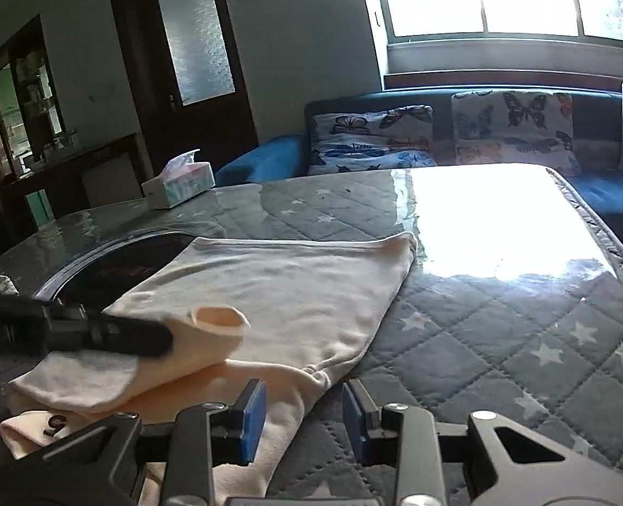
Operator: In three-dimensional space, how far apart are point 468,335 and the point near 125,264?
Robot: 48cm
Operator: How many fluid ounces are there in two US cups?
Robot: Two US cups contain 16 US fluid ounces.
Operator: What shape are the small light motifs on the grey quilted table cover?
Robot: The motifs are star-shaped.
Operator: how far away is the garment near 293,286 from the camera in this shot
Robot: 37cm
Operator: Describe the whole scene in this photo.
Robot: A cream-coloured garment lies partly folded on a table with a shiny grey quilted cover, with black gripper jaws in the foreground. A tissue box sits near the far edge of the table. Behind it are a blue sofa with patterned cushions, a bright window and a dark wooden door with a frosted glass panel.
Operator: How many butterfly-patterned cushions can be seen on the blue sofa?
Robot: There are two butterfly-patterned cushions on the sofa.
